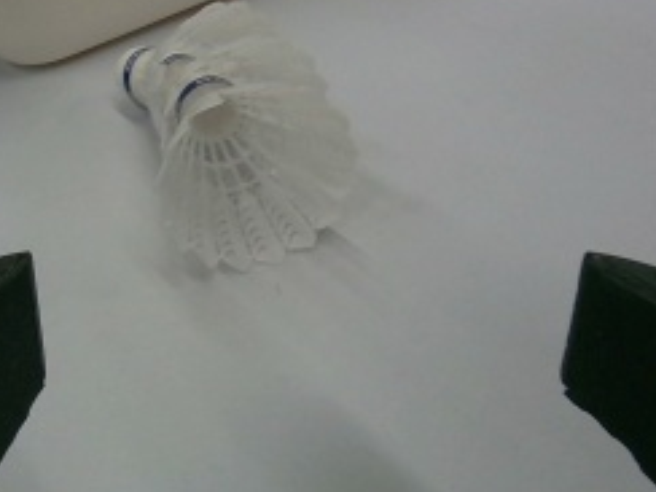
1. What is the range offset of the surface at x=79, y=92 behind the surface at x=211, y=213?
(A) 3.1 cm (B) 7.2 cm (C) 4.8 cm (D) 2.1 cm
(B)
2. Estimate depth: the surface at x=366, y=41.
(A) 64.0 cm (B) 14.1 cm (C) 30.1 cm (D) 136.1 cm
(C)
3. For this image, determine the depth of the surface at x=73, y=197.
(A) 14.8 cm (B) 31.9 cm (C) 10.1 cm (D) 21.7 cm
(D)
